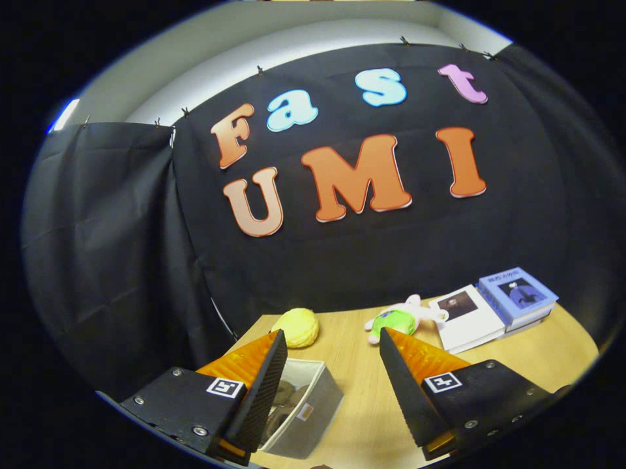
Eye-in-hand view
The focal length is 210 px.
**Question:** Distance of the yellow plush at (296, 326) from the lens? Answer in centimetres.
**Answer:** 56.8 centimetres

**Question:** Check: pixel (262, 327) nearer than 130 centimetres to camera?
**Answer:** Yes

**Question:** Does pixel (322, 108) or pixel (452, 318) sit farther from the camera?
**Answer:** Pixel (322, 108)

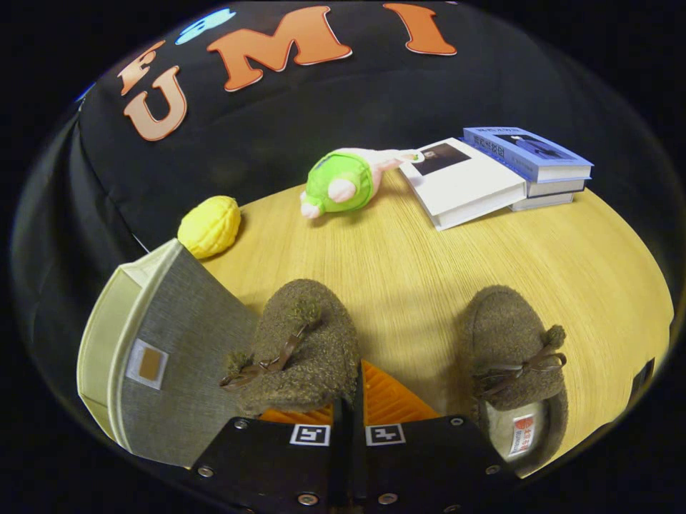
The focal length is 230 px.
**Question:** Distance of the wooden table at (414, 272) from the lens? Answer in centimetres.
**Answer:** 28.0 centimetres

**Question:** Check: the grey fabric storage box at (179, 343) nearer than 30 centimetres to camera?
**Answer:** Yes

**Question:** Does pixel (444, 317) or the yellow ball-like toy at (209, 226) sit farther from the camera?
**Answer:** The yellow ball-like toy at (209, 226)

